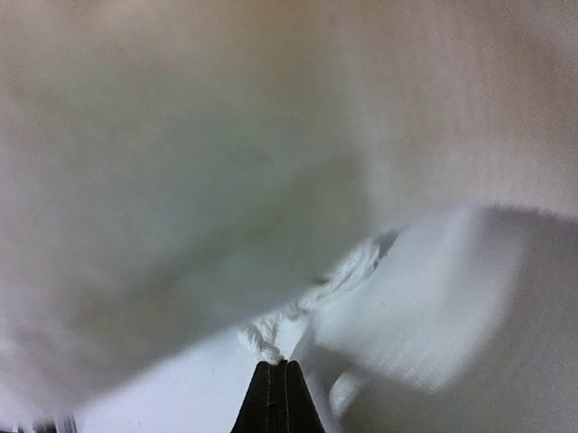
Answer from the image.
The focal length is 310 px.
> depth from camera for point (250, 419)
(in centimetres)
6.2 cm
> What depth does the camera see point (258, 409) at in centimetres?
6.6 cm
> Please tell me the depth of point (284, 400) as seen from the camera. (in centimetres)
7.0 cm
> What's the camera's distance to point (307, 410) in centimetres?
6.5 cm
> Point (250, 419) is how far from point (256, 382) in centimetres?
1.7 cm
> Find the depth of point (244, 418). (in centimetres)
6.3 cm
> Give the depth of point (256, 382) relative to the camera. (in centimetres)
7.8 cm
